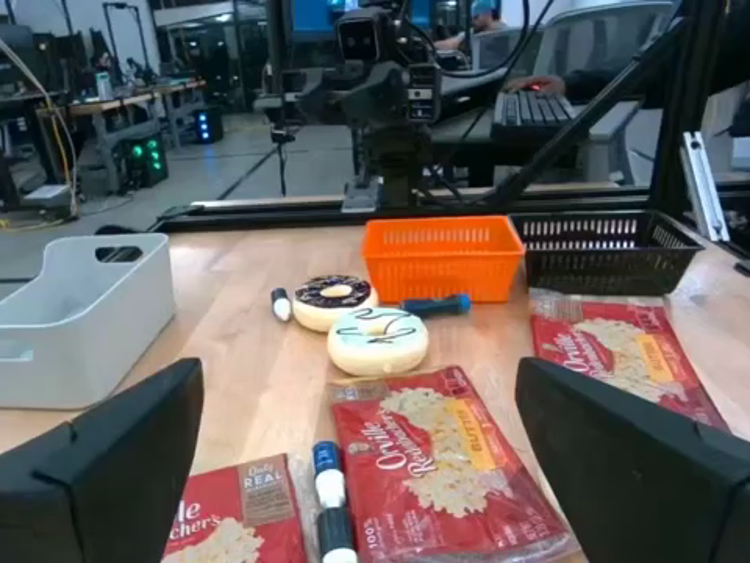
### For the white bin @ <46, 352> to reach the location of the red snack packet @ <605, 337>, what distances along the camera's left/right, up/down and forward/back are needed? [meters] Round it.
right: 0.43 m, up: 0.01 m, forward: 0.02 m

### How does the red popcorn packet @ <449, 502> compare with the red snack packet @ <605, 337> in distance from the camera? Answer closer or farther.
closer

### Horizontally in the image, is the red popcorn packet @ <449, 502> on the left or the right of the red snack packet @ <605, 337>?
left

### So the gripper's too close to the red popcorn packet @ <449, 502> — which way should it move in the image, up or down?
up

